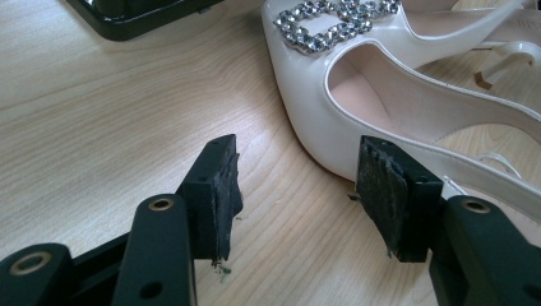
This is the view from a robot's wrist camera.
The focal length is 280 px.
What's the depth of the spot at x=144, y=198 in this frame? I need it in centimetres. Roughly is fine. 13 cm
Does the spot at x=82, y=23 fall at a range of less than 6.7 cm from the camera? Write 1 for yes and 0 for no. 0
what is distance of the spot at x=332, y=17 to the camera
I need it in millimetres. 173 mm
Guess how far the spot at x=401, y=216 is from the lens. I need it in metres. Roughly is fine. 0.08 m
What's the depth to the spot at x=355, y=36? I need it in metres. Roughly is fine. 0.16 m
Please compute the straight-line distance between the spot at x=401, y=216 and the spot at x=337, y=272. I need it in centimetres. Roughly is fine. 9 cm
